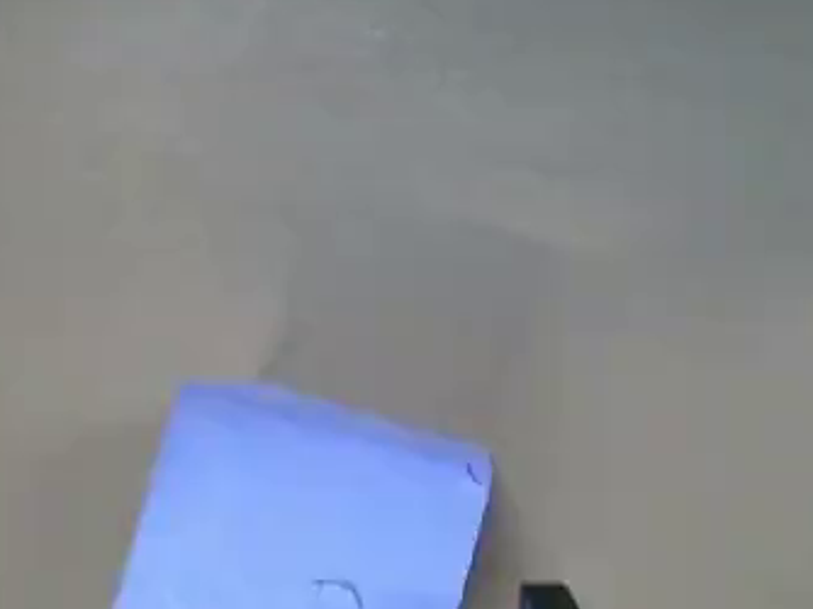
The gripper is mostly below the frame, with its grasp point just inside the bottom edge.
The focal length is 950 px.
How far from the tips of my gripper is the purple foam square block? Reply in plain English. approx 0.8 inches
